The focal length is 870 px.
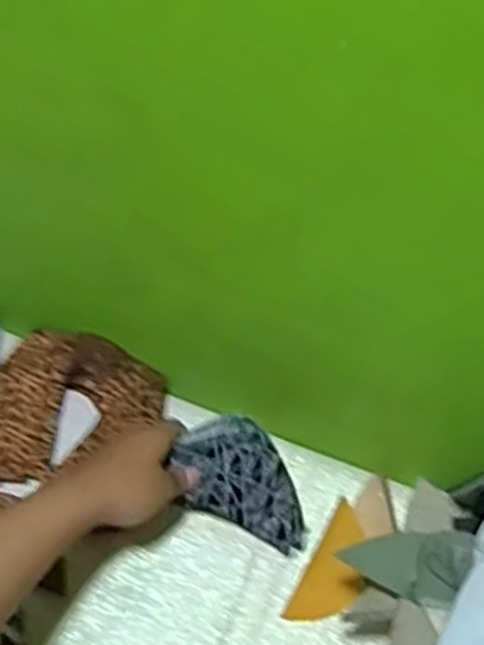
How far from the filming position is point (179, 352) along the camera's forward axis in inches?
27.14

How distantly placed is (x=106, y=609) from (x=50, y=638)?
45mm

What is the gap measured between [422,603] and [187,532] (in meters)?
0.213

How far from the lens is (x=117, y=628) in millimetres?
611

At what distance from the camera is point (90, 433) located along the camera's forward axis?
0.671 meters

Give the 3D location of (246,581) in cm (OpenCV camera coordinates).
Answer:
(0.3, 19.7, 64.6)

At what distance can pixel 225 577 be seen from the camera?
2.116ft

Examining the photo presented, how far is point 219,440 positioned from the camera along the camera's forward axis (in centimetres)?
62.8

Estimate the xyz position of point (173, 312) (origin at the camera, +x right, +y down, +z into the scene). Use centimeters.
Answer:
(-5.4, -0.6, 67.4)

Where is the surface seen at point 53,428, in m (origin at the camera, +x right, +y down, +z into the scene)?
(-0.152, 0.086, 0.684)

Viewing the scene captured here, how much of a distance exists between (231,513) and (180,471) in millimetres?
55

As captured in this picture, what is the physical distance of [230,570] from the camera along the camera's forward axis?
0.649 metres

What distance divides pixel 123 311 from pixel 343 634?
294 mm

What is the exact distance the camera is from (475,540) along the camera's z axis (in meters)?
0.529

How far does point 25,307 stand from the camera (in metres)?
0.726

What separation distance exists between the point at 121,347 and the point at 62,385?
60 mm

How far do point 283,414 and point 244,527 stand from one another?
0.346 feet

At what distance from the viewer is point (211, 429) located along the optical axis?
62.7cm
